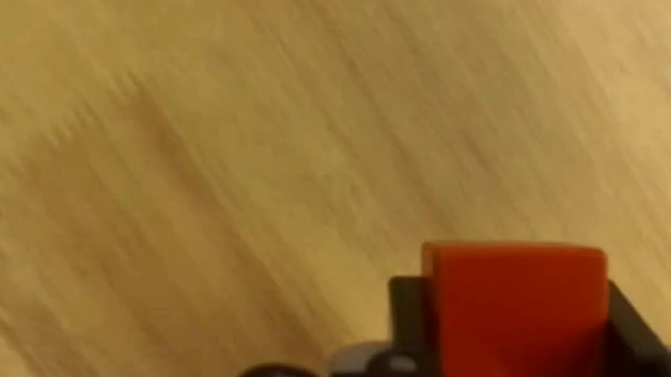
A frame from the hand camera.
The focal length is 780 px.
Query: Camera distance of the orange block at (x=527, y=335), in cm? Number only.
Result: 14.6
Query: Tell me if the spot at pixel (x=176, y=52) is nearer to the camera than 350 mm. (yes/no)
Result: yes
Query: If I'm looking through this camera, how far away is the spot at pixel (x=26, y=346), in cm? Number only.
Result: 18.6
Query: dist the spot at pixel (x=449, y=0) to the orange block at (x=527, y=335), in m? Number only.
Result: 0.108
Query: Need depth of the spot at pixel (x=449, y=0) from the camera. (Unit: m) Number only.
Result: 0.219
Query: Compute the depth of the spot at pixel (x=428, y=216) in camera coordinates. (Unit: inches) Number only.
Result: 8.4
